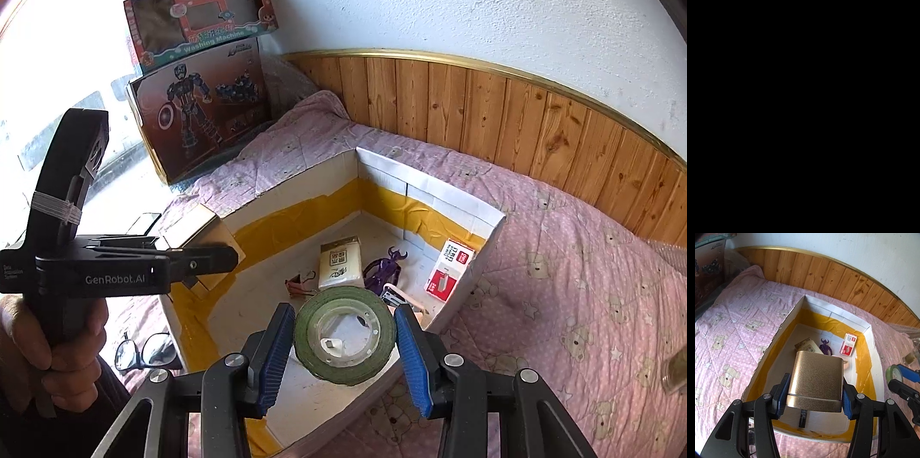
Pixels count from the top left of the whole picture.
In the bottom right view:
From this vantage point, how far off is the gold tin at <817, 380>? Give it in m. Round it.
I'd estimate 0.09 metres.
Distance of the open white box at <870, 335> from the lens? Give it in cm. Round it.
Maybe 27 centimetres.
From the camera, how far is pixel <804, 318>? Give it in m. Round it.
Looks like 0.33 metres.
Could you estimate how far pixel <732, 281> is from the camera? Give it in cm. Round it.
About 39 centimetres.
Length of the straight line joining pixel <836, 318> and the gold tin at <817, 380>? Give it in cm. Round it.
25 centimetres or so.
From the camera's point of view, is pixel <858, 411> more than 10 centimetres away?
No.
